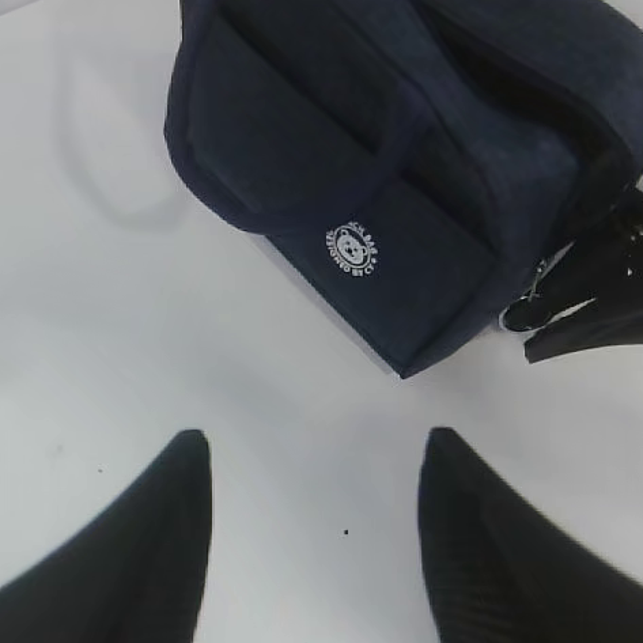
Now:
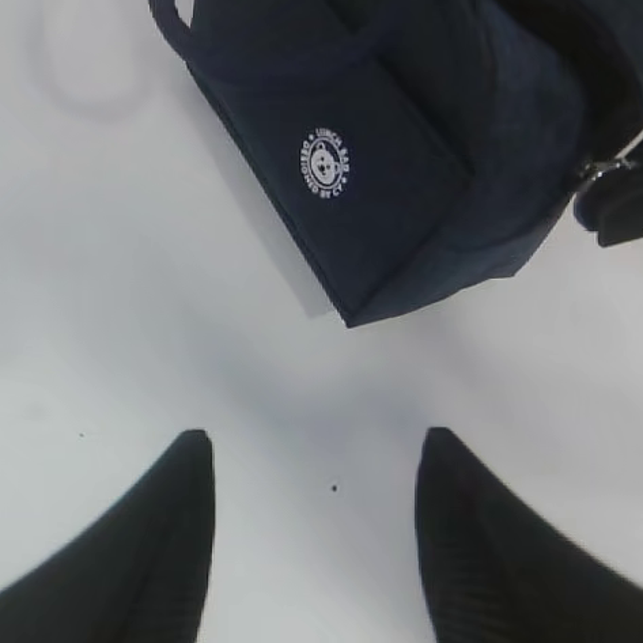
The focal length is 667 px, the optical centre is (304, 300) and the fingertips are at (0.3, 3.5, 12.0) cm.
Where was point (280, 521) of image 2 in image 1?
[289, 557]
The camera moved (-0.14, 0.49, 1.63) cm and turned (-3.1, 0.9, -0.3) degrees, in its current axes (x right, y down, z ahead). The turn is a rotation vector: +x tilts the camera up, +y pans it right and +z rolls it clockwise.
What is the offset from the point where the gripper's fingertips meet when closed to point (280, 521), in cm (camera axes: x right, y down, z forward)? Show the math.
Match in image 1: (289, 557)
Lens distortion: small
Corrected for the turn = (289, 557) rotated by (3.1, -0.9, 0.3) degrees = (278, 516)
Shift in y = 516 - 521 = -5 px, too small to triangulate
Estimated depth ≈ 34.0 cm
Right of the camera = (x - centre x) × depth / focal length = (280 - 304) × 34.0 / 667 = -1.2 cm
Down from the camera = (y - centre y) × depth / focal length = (521 - 300) × 34.0 / 667 = 11.3 cm
From the fingertips = (right, down, depth) - fingertips = (-1.2, 11.3, 34.0) - (0.3, 3.5, 12.0) = (-1.5, 7.8, 22.0) cm
Would closing now pinch that exact spot? no
